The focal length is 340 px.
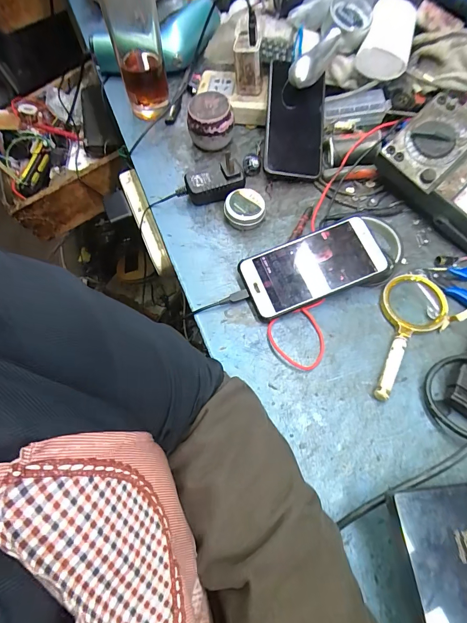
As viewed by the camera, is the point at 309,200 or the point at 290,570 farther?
the point at 309,200

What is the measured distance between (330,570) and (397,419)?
15.5 cm

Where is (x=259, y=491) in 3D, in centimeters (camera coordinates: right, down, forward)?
(1.9, 13.3, 25.2)

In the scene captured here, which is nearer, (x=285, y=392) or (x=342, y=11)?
(x=285, y=392)

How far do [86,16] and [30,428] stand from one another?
28.93 inches

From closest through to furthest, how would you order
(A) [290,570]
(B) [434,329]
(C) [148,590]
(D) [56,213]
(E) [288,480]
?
(C) [148,590]
(A) [290,570]
(E) [288,480]
(B) [434,329]
(D) [56,213]

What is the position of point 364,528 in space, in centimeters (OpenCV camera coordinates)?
(11.4, 18.9, 29.7)

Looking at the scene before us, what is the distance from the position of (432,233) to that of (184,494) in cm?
41.1

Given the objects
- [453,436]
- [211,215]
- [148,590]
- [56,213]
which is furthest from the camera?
[56,213]

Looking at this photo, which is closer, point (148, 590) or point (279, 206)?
point (148, 590)

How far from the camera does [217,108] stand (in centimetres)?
43.7

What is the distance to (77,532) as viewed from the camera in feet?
0.52

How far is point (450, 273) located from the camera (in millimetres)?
399

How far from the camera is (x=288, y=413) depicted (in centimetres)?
33.8

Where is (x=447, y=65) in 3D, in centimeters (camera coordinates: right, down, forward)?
(31.3, -36.0, 50.3)

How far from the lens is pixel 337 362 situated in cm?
36.0

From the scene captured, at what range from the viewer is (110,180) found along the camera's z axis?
2.069ft

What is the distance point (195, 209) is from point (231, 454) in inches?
12.11

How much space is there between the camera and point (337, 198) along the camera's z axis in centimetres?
45.1

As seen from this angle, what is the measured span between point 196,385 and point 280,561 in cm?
13.2

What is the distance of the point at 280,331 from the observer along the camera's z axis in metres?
0.38

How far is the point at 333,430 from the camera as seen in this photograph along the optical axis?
13.08 inches

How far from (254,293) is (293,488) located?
0.20 meters
